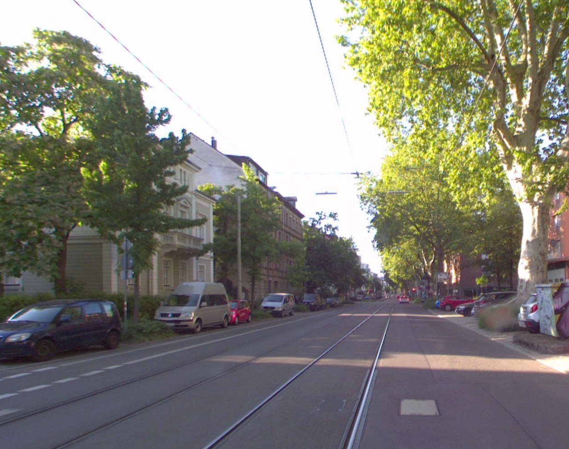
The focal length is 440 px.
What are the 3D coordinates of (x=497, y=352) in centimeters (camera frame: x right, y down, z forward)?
(564, 330, 1051)

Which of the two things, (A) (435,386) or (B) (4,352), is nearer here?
(A) (435,386)

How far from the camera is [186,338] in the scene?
18.2 metres

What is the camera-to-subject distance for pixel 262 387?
739 centimetres

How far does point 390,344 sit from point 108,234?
650 inches

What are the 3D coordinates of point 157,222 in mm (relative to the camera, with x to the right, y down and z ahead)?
(-4610, 18, 18914)

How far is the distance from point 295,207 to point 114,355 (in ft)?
203

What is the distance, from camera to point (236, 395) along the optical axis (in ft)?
22.6

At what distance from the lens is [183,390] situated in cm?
773

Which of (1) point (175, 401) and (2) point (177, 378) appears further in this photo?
(2) point (177, 378)

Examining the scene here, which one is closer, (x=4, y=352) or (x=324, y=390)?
(x=324, y=390)

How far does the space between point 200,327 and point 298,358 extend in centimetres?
1149

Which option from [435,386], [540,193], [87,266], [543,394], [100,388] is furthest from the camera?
[87,266]

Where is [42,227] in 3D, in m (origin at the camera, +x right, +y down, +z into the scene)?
(-8.73, 0.29, 19.50)

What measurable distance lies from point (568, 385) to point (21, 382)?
33.4 feet

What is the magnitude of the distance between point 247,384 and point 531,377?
205 inches

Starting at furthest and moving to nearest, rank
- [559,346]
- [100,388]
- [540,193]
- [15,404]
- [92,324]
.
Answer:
1. [540,193]
2. [92,324]
3. [559,346]
4. [100,388]
5. [15,404]

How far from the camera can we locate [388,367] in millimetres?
8629

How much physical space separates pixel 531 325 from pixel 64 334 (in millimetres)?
14286

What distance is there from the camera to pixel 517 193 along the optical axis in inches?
703

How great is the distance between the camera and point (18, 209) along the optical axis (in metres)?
19.5

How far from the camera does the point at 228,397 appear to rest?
22.3 ft

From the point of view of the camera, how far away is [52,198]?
68.6ft
